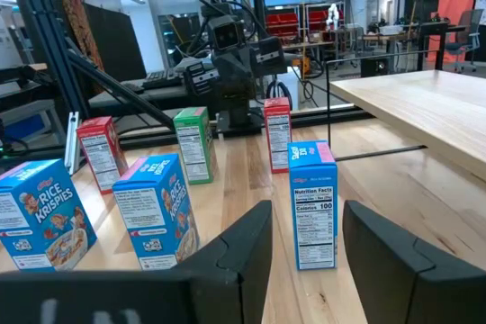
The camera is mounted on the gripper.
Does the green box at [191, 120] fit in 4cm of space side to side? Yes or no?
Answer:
no
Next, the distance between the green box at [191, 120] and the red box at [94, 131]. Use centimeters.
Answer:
16.5cm
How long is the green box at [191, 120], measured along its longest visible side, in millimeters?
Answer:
133mm
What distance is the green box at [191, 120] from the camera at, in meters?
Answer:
0.475m
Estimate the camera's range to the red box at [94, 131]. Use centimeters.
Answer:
48.2cm
